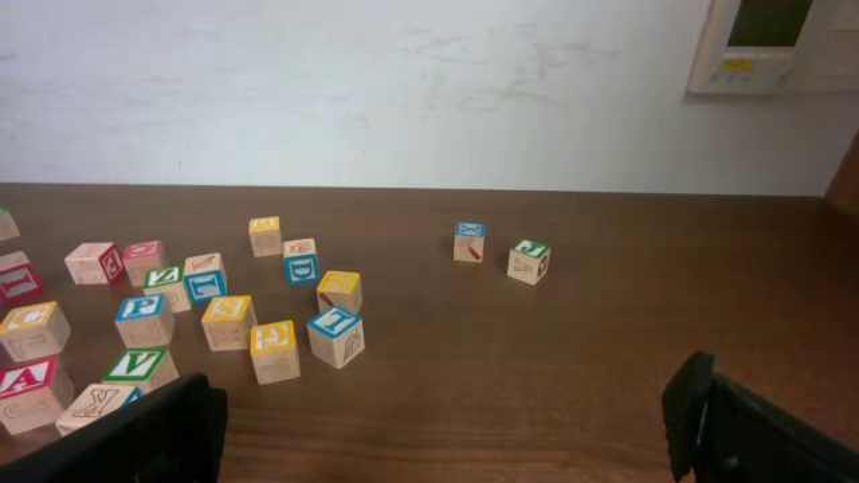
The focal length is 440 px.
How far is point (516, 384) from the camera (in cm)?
32.0
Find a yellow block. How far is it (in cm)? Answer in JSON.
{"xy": [273, 336], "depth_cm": 31.5}
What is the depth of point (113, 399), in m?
0.267
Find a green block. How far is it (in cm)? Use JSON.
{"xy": [136, 364], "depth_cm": 29.2}
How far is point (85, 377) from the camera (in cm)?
32.0
